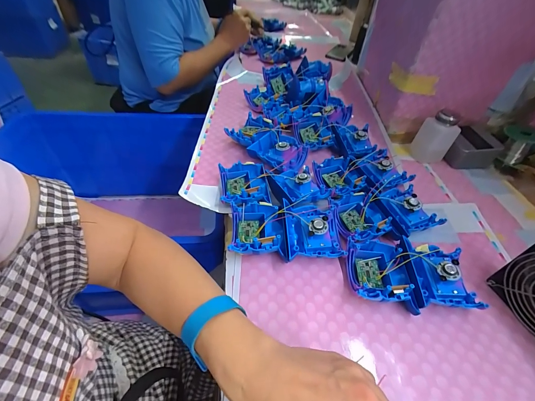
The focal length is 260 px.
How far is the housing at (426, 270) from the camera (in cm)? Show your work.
Opposite edges: (348, 243), (488, 306)
True span ≈ 20.3 cm
Span in pixels = sqrt((488 - 348)^2 + (306 - 243)^2) = 154 px
Distance from the camera = focal length * true span / span in pixels = 260 * 20.3 / 154 = 34.3 cm
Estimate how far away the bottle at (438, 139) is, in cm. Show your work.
Opposite edges: (454, 111), (419, 162)
True span ≈ 12.7 cm
Span in pixels = sqrt((454 - 419)^2 + (162 - 111)^2) = 62 px
Distance from the camera = focal length * true span / span in pixels = 260 * 12.7 / 62 = 53.3 cm
